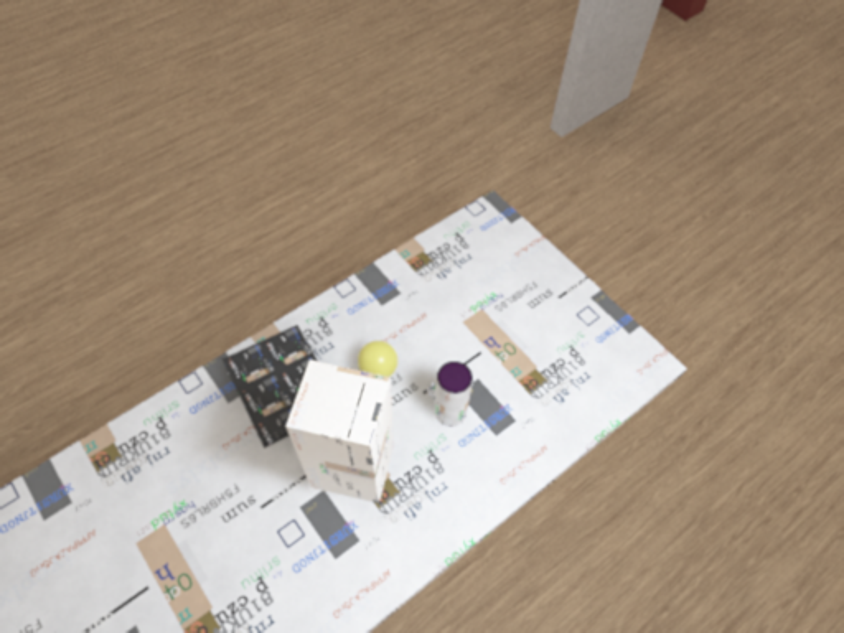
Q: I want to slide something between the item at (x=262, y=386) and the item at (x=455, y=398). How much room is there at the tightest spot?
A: 148mm
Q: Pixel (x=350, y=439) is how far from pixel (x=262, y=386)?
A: 331mm
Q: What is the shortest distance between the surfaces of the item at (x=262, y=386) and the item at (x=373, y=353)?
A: 52mm
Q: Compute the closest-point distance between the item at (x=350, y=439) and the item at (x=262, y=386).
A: 24mm
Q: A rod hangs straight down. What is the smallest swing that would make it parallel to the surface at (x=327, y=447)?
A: 0°
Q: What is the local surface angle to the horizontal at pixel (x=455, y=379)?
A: 1°
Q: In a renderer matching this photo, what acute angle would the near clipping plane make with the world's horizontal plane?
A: 31°
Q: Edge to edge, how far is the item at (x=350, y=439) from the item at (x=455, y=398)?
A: 81mm
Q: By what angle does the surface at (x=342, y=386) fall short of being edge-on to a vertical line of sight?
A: 90°
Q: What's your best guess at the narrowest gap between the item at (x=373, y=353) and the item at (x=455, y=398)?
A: 81mm
